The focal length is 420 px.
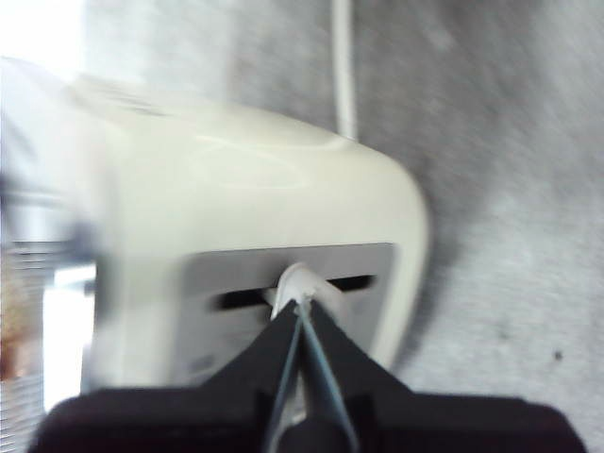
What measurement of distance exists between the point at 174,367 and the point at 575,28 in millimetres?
195

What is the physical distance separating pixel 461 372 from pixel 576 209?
95mm

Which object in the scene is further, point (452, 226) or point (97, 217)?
point (452, 226)

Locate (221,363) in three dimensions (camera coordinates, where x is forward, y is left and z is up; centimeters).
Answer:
(14.8, 3.1, -4.8)

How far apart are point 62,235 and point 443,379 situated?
188 millimetres

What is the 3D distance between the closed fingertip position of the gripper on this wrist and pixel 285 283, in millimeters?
13

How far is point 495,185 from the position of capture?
196 mm

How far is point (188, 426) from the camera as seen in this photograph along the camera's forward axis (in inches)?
2.08

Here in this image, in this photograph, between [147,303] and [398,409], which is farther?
[147,303]

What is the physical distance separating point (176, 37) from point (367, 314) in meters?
0.343

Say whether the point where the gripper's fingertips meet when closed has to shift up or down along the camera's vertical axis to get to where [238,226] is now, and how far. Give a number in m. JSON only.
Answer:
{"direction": "up", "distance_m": 0.025}

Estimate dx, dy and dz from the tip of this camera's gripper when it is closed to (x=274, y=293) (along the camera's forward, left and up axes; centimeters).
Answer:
(1.6, 1.2, 0.2)

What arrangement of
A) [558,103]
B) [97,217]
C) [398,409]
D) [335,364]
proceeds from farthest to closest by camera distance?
[558,103], [97,217], [335,364], [398,409]

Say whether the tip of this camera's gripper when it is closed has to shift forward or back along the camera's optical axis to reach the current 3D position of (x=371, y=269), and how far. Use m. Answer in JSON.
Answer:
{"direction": "forward", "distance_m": 0.052}

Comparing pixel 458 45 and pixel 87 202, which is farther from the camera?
pixel 458 45

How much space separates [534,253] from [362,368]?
0.430 ft

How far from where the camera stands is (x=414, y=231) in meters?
0.205

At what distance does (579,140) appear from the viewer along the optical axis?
0.170 metres

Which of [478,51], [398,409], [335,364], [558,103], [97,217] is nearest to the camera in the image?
[398,409]

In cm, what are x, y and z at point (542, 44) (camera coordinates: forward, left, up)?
(17.7, -9.7, 7.5)

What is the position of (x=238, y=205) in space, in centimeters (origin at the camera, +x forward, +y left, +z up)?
(13.7, 2.3, 0.6)

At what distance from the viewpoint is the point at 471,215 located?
20.5 centimetres

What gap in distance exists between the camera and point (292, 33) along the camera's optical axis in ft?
0.945

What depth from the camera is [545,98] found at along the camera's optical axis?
0.178m

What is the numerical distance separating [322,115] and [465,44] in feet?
0.322

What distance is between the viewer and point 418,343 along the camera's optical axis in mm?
232

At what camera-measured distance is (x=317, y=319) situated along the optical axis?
0.113 m
